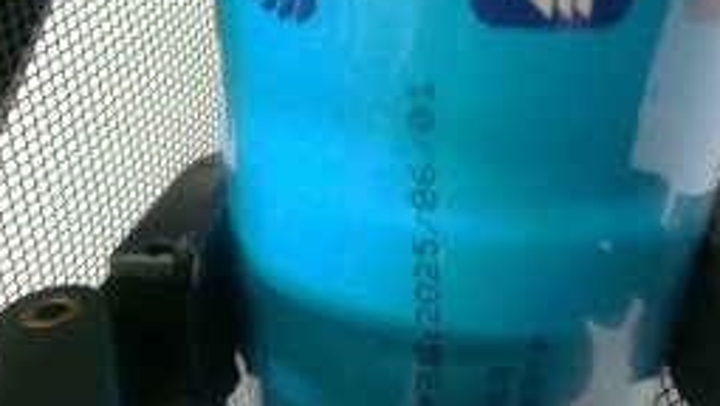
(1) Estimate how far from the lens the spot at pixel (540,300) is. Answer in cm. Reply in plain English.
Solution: Seen from the camera, the spot at pixel (540,300) lies at a depth of 6.4 cm.
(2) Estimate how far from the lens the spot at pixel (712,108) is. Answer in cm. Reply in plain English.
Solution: The spot at pixel (712,108) has a depth from the camera of 6.0 cm.
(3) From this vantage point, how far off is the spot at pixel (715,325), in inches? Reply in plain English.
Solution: The z-distance from the camera to the spot at pixel (715,325) is 3.0 in.
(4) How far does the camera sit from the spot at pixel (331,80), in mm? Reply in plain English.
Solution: Relative to the camera, the spot at pixel (331,80) sits at a depth of 57 mm.
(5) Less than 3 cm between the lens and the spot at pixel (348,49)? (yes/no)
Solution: no
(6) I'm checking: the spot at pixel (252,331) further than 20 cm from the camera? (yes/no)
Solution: no
